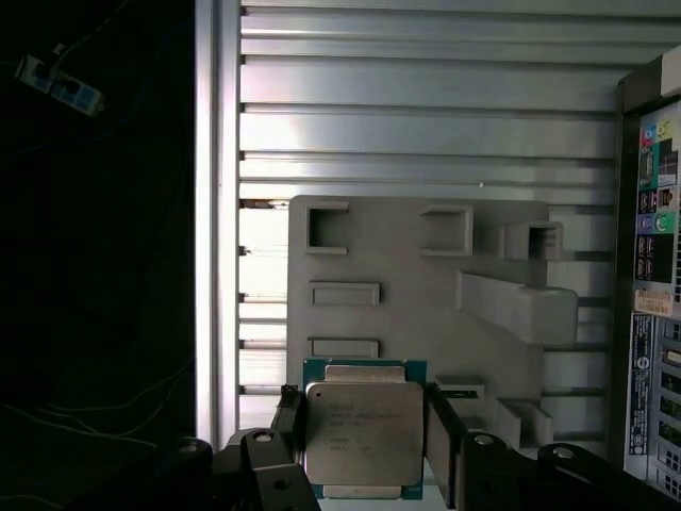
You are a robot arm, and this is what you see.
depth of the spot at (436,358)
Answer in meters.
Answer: 0.356m
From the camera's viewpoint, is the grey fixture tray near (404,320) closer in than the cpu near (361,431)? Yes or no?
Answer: no
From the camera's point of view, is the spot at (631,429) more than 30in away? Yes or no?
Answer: no
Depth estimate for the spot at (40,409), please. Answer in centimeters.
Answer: 122.0cm
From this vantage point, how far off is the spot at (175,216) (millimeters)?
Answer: 1188mm
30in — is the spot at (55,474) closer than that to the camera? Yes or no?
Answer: no
